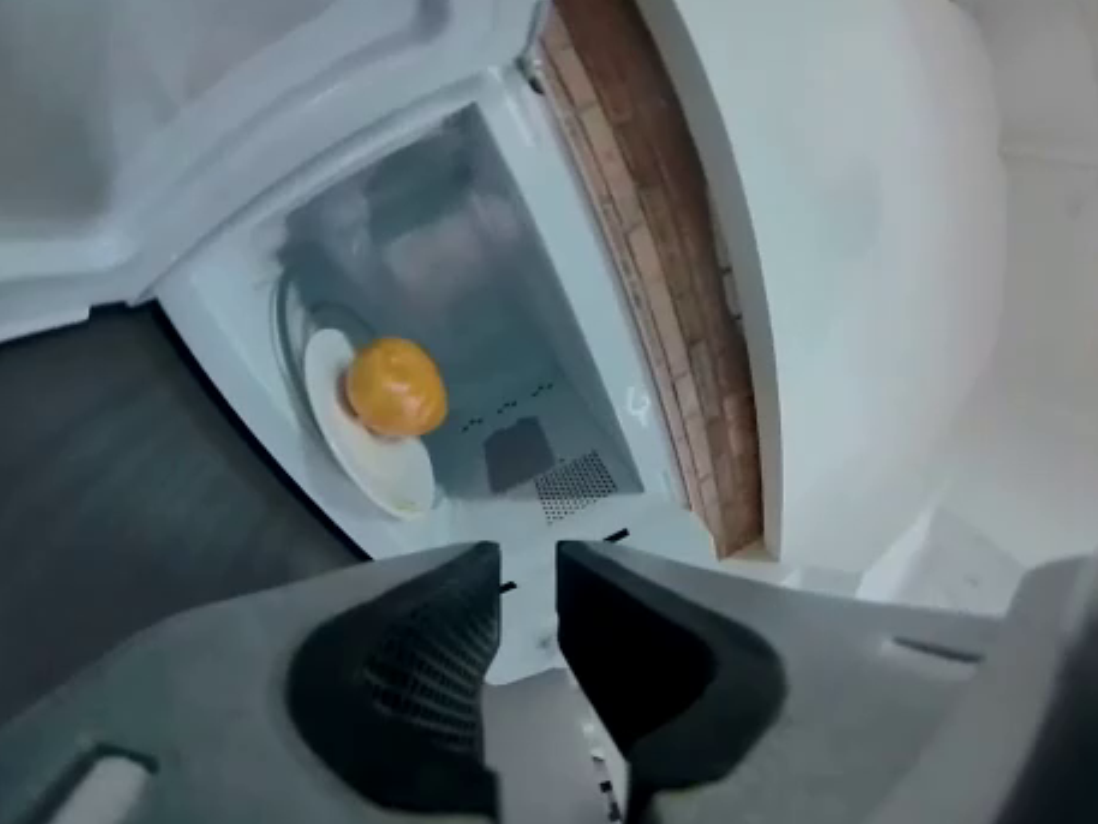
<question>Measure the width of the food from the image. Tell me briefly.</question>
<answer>Somewhere near 6.5 centimetres.</answer>
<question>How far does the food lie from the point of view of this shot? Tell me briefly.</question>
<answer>22.5 centimetres from the camera.</answer>
